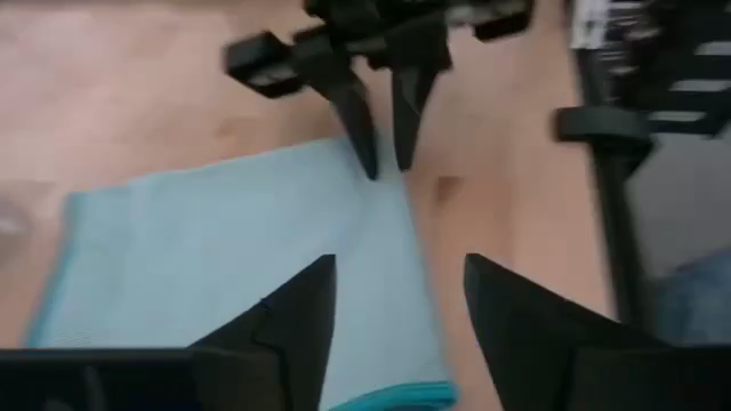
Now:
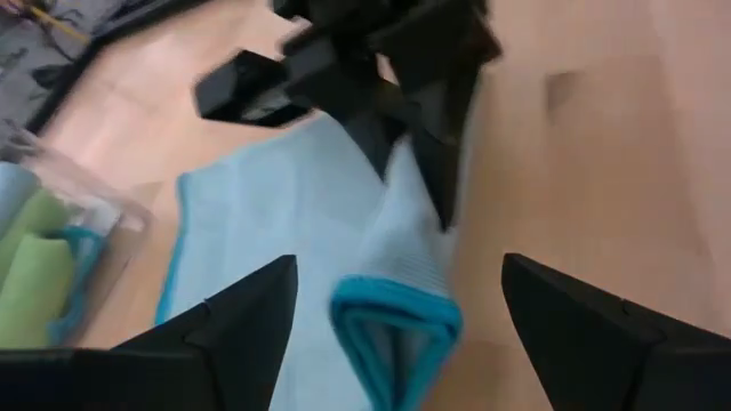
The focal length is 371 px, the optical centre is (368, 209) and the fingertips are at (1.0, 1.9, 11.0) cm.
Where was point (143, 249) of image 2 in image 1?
[19, 256]
